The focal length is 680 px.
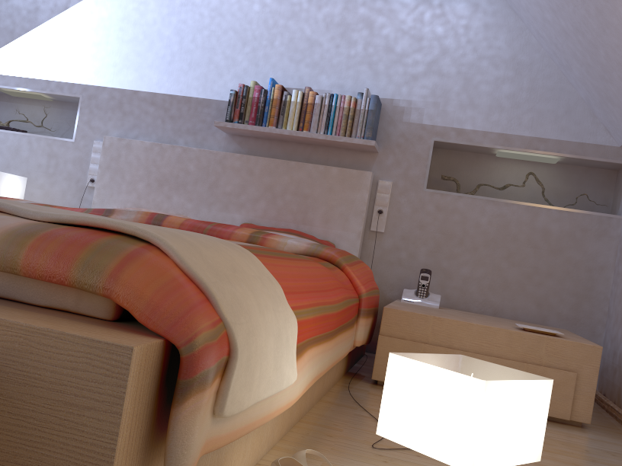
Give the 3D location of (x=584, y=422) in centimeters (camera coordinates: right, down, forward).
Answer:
(106, 74, 267)

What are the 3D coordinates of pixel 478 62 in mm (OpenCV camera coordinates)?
(917, -939, 3754)

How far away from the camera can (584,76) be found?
3408 millimetres

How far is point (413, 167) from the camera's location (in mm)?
3788

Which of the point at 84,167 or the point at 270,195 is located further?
the point at 84,167

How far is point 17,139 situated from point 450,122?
2.71 m

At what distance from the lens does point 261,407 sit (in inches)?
49.3

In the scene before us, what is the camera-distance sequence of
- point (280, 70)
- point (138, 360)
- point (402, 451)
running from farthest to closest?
1. point (280, 70)
2. point (402, 451)
3. point (138, 360)

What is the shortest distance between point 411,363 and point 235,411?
1.40 feet

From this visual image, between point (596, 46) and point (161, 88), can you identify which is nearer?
point (596, 46)

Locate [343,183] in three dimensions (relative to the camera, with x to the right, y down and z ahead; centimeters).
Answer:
(18, -27, 376)

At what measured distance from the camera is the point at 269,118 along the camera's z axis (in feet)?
12.4

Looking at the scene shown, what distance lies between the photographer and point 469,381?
1.24 m

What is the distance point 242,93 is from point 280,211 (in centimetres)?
70

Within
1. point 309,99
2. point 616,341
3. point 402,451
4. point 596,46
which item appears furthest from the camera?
point 309,99

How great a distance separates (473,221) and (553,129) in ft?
2.10

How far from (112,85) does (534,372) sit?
2.97 m

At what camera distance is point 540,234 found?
3.64 m

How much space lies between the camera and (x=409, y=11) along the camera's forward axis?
3.84 meters

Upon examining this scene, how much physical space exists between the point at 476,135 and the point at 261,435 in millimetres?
2591

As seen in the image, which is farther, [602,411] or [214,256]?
[602,411]

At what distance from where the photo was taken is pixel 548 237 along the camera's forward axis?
363 cm

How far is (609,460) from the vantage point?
2218mm
